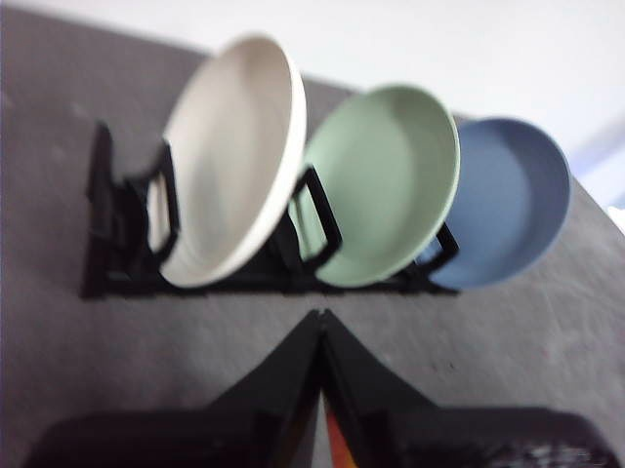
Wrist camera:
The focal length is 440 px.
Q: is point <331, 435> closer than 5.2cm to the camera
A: no
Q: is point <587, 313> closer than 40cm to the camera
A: no
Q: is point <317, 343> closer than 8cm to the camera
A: no
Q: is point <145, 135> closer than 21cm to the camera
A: no
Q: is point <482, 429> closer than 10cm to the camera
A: yes
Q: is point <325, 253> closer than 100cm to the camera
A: yes
